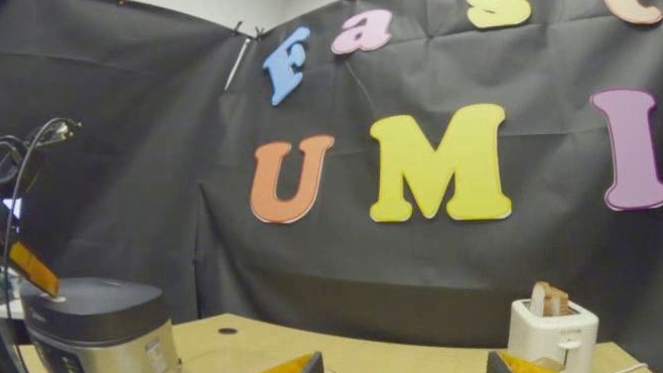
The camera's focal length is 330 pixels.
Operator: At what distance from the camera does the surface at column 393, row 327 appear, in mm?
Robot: 724 mm
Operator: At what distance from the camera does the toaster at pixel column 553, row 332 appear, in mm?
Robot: 359 mm
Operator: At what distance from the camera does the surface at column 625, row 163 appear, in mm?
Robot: 481 mm
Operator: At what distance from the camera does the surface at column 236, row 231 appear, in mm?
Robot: 1111 mm
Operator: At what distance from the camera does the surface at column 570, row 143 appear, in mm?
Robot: 565 mm
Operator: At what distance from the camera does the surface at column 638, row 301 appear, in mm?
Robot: 423 mm
